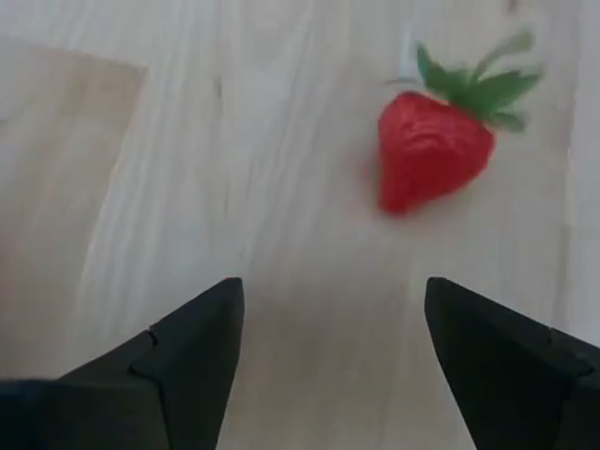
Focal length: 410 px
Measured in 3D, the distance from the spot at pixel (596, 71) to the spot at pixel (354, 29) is 0.083m.
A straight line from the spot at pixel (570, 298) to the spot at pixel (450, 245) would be 0.039m long.
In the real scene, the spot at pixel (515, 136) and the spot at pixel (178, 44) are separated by 0.111m, point to point.
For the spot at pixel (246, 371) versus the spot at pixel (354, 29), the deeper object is the spot at pixel (354, 29).
